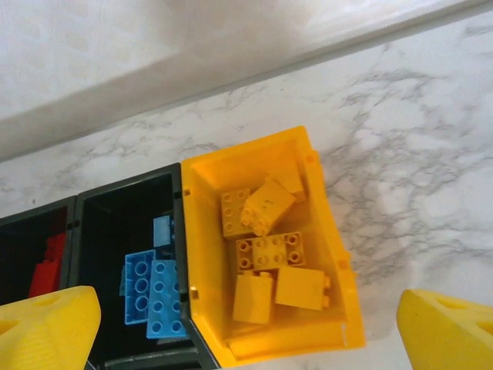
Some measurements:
After exchanging the two side halves of this picture, would the left half contain the small blue lego seen at x=163, y=223? no
If you stood where the camera is, facing the same way, which way, right or left, would you turn your head to look straight at the small blue lego seen at x=163, y=223? left
If the small yellow studded plastic brick seen at x=302, y=288 were exchanged with the small blue brick seen at x=137, y=262, would the small yellow studded plastic brick seen at x=302, y=288 have to travel leftward in the camera's view? yes
Imagine a barrier running down the left edge of the frame. Which would be nearer to it sideways, the small yellow studded plastic brick seen at x=302, y=288 or the small blue brick seen at x=137, y=262? the small blue brick
